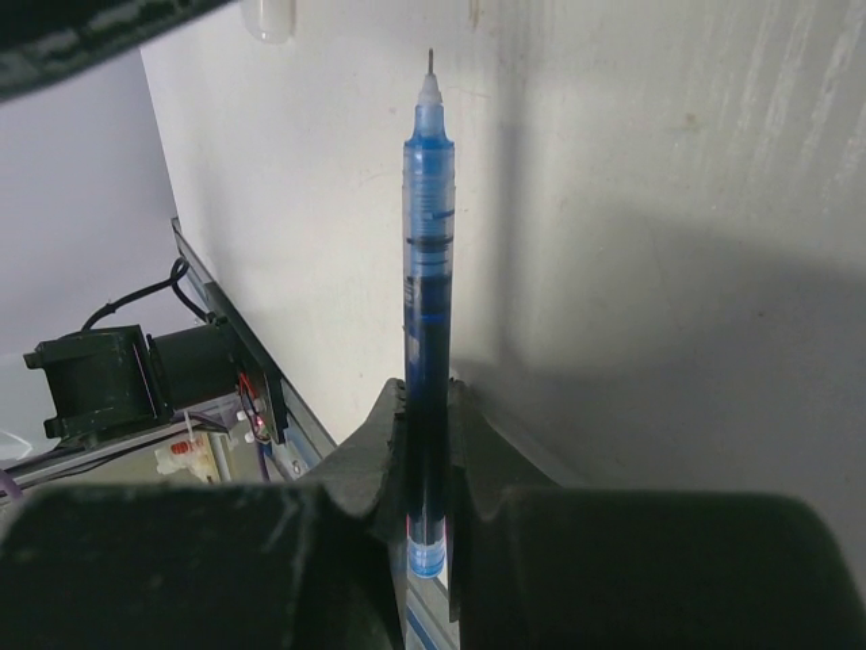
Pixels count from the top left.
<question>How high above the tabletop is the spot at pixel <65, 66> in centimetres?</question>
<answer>roughly 7.3 centimeters</answer>
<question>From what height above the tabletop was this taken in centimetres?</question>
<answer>roughly 7.4 centimeters</answer>
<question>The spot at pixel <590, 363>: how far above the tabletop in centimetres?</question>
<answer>roughly 0.0 centimeters</answer>
